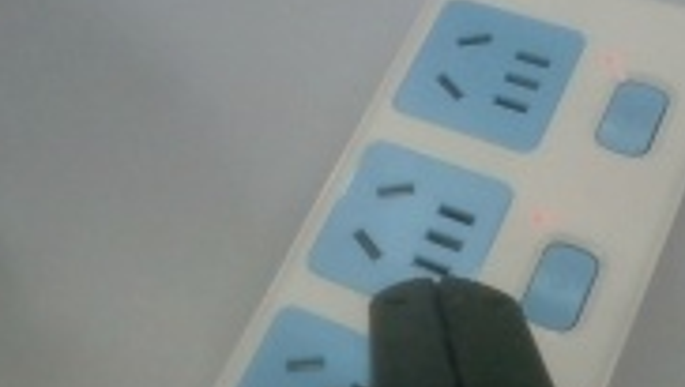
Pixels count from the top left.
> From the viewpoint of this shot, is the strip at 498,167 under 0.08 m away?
No
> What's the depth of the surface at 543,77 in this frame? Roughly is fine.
About 0.18 m
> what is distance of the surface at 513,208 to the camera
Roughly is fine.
About 0.17 m
